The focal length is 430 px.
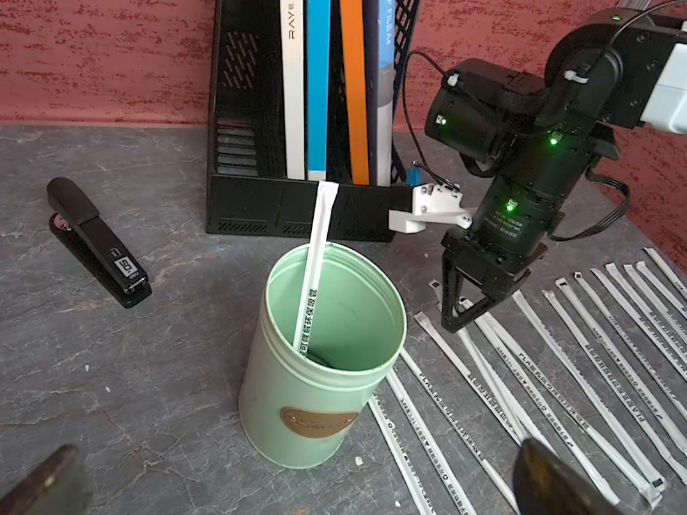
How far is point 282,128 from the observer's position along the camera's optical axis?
0.500 meters

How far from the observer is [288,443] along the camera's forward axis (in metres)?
0.352

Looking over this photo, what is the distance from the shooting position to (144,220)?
0.505 meters

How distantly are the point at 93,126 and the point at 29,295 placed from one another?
30.8cm

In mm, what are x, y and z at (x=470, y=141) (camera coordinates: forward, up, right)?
(367, 92, 104)

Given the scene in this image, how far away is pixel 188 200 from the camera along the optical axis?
1.791 feet

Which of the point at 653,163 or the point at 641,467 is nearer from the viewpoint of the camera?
the point at 641,467

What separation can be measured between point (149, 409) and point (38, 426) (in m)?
0.087

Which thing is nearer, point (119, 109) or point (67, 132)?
point (67, 132)

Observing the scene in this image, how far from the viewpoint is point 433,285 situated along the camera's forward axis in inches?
22.72

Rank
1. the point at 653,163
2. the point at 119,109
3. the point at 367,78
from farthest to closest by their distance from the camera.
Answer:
the point at 653,163 → the point at 119,109 → the point at 367,78

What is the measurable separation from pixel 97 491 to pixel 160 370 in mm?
101

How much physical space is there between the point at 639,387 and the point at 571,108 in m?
0.401

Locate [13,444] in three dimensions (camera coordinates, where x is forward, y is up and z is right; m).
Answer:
(0.328, -0.139, -0.264)

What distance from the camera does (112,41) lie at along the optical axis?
1.788ft

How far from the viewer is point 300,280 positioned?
340mm

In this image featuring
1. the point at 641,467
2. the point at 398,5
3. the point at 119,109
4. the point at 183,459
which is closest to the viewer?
the point at 183,459

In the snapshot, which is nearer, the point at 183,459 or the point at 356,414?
the point at 356,414

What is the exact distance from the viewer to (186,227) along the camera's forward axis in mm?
516

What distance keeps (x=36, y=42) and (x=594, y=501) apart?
27.28 inches

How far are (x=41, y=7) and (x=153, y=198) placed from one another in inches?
10.54

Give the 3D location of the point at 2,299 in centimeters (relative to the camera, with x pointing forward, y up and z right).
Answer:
(39.2, -3.9, -33.5)

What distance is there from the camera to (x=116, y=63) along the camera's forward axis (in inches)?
22.36
